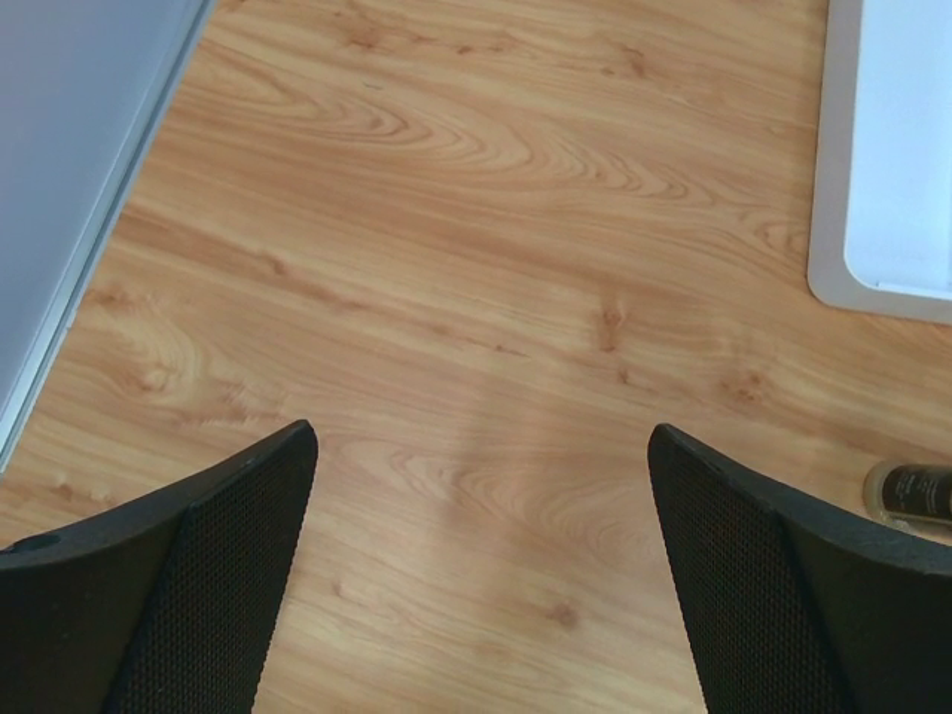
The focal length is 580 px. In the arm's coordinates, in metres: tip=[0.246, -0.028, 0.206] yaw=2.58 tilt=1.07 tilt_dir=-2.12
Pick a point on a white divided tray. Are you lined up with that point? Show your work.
White divided tray: pixel (881, 238)
Going straight down, the gripper lands at: (493, 464)
Offset right in the picture ~ 0.240 m
Offset up in the picture ~ 0.137 m
Picture right, in the arm's axes = (cos(yaw), sin(yaw)) = (cos(2.58), sin(2.58)) = (-0.846, 0.533)
Picture up, in the arm's axes = (-sin(yaw), cos(yaw)) = (-0.533, -0.846)
Move = offset right * picture right + offset up * picture up = 0.240 * (-0.846, 0.533) + 0.137 * (-0.533, -0.846) = (-0.276, 0.012) m
Goal = tip + move = (0.246, -0.028) + (-0.276, 0.012) = (-0.030, -0.016) m
Length of the move = sqrt((-0.276)**2 + 0.012**2) = 0.276 m
Lined up (within 0.02 m)? 0.276 >= 0.02, so no
